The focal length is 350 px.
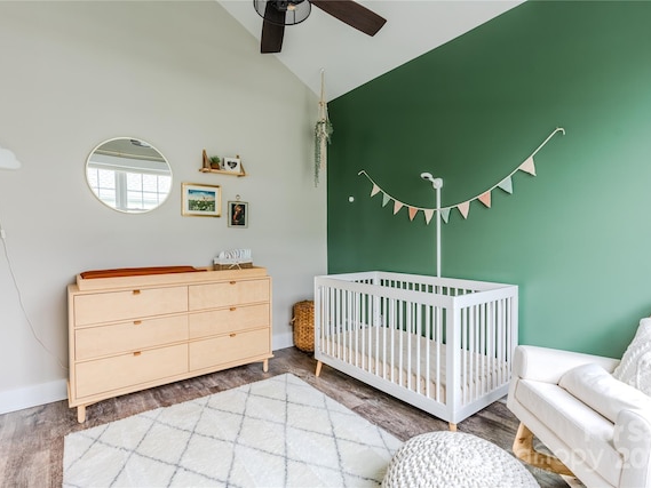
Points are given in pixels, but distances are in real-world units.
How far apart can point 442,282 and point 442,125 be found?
1.23m

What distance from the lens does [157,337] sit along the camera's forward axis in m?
2.51

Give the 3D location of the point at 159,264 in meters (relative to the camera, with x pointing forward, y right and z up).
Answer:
(2.95, -1.36, -0.17)

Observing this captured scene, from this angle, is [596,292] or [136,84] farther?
[136,84]

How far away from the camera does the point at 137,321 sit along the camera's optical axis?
2426mm

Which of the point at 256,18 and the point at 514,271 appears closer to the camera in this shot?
the point at 514,271

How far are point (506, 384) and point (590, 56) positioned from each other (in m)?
2.01

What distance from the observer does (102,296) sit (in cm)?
229

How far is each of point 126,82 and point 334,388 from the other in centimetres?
280

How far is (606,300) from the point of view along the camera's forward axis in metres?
1.91

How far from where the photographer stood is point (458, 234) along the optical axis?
2651 mm

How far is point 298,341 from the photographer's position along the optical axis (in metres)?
3.51

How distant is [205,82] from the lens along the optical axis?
3.12 m

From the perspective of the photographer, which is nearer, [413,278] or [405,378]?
[405,378]

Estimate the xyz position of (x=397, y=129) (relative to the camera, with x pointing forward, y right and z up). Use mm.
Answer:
(3114, 642, 1014)

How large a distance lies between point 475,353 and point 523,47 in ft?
6.50

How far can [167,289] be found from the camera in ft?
8.33

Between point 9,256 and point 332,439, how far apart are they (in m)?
2.36

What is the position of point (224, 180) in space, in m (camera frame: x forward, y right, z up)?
(3.25, -0.91, 0.58)

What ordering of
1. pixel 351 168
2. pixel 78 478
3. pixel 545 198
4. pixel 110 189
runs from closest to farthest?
pixel 78 478
pixel 545 198
pixel 110 189
pixel 351 168

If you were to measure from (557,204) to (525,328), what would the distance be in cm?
83

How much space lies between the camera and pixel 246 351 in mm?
2907

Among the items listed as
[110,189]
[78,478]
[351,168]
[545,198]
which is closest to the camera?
[78,478]
